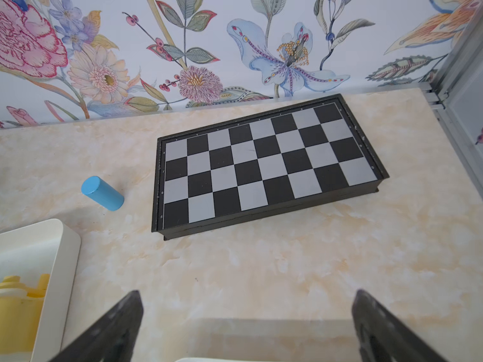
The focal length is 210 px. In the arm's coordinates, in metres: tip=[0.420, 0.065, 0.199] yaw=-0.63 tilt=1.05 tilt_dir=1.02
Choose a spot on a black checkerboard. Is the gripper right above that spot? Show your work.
Black checkerboard: pixel (276, 158)
Where the gripper would land: (269, 325)
Offset right in the image ≈ 0.021 m
Offset up in the image ≈ 0.192 m
Image right, in the arm's axes = (cos(yaw), sin(yaw)) = (cos(-0.63), sin(-0.63)) = (0.808, -0.589)
Image up, in the arm's axes = (-sin(yaw), cos(yaw)) = (0.589, 0.808)
Move = offset right * image right + offset up * image up = 0.021 * (0.808, -0.589) + 0.192 * (0.589, 0.808) = (0.130, 0.143) m
Target = tip + move = (0.420, 0.065) + (0.130, 0.143) = (0.550, 0.208) m
Length of the move = sqrt(0.130^2 + 0.143^2) = 0.193 m
Lined up (within 0.02 m)? 0.193 >= 0.02, so no
